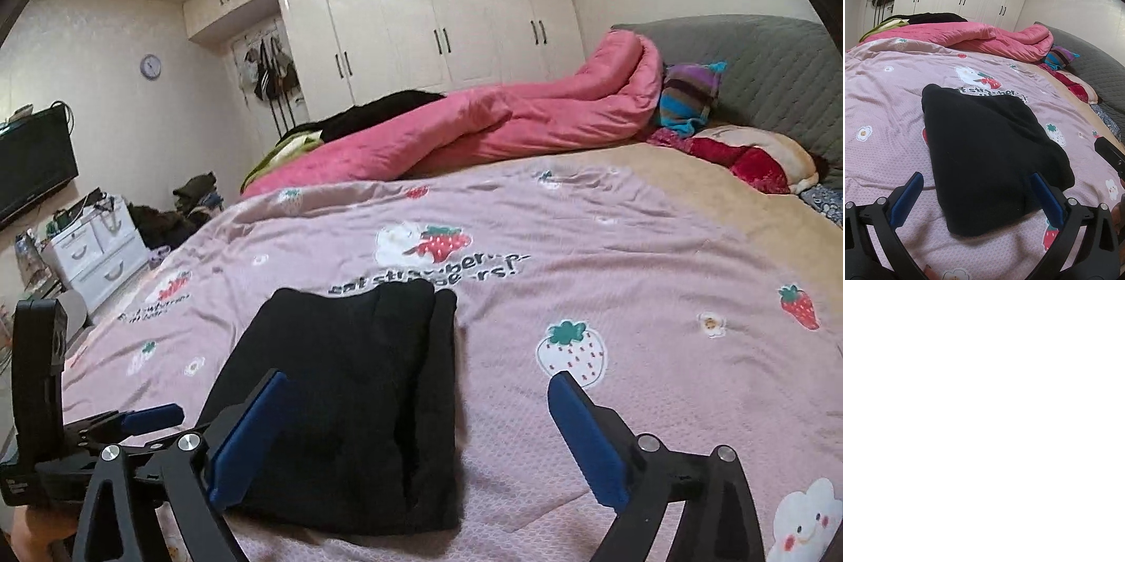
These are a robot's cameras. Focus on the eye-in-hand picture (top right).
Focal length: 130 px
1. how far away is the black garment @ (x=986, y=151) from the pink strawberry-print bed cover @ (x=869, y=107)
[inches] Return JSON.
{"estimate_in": 10.2}
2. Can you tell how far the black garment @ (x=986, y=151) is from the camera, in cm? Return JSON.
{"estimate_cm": 14.6}
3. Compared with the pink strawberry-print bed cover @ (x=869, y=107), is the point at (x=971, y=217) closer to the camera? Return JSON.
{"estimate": true}
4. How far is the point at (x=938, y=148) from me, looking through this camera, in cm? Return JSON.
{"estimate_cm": 14.7}
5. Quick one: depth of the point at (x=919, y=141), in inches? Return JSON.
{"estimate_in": 7.8}
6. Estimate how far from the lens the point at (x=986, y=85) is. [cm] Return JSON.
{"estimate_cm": 38.2}
